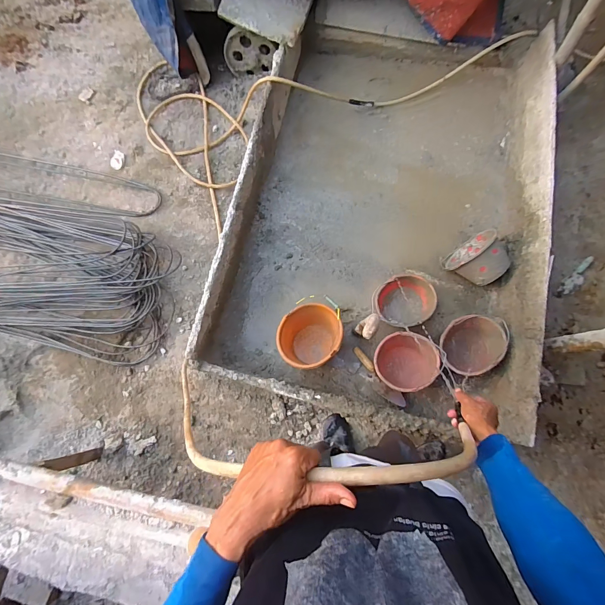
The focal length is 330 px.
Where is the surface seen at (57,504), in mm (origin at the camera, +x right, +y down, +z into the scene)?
(-771, 635, 1024)

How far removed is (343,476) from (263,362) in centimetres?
111.3

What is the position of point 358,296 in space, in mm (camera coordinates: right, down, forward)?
(261, -29, 1527)

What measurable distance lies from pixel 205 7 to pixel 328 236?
1362mm

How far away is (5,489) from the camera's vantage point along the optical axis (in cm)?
106.2

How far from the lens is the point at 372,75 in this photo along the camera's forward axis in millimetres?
1970

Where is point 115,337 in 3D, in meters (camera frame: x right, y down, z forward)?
(-0.925, 0.174, 1.614)

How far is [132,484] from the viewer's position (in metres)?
1.409

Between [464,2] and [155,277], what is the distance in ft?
6.505

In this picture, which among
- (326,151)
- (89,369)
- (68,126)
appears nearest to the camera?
(89,369)

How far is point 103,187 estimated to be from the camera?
1885 mm

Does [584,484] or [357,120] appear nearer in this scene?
[584,484]

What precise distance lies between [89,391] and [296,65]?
2.112m

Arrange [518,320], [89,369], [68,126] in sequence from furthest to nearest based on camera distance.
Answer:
[68,126], [89,369], [518,320]

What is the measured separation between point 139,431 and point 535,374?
5.274 ft

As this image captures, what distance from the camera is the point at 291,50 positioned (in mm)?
1727

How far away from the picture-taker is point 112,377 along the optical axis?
1.573 metres

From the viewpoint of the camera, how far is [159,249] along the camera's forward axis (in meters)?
1.670

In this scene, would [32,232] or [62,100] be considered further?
[62,100]

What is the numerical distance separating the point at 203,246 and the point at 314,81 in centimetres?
128.7

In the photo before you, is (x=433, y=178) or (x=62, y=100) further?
(x=62, y=100)

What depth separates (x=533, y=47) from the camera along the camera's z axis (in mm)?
1771

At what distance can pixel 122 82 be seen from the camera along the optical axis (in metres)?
2.125
